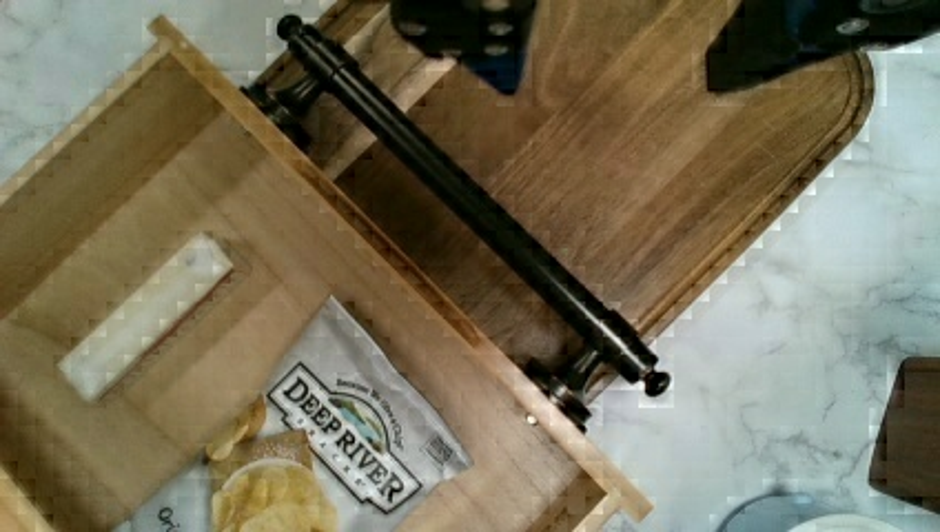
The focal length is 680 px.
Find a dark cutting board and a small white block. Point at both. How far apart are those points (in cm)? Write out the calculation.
Dark cutting board: pixel (666, 167), depth ≈ 44.7 cm
Small white block: pixel (145, 318), depth ≈ 39.6 cm
Difference in the image plane ≈ 32.8 cm
Depth difference = 44.7 - 39.6 = 5.1 cm
Distance = sqrt(difference in the image plane^2 + depth difference^2) = sqrt(32.8^2 + 5.1^2) = 33.2 cm
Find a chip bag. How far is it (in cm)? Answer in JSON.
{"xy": [320, 455], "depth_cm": 38.6}
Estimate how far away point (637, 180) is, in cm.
44.7
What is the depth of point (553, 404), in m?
0.337
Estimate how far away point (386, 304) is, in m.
0.429
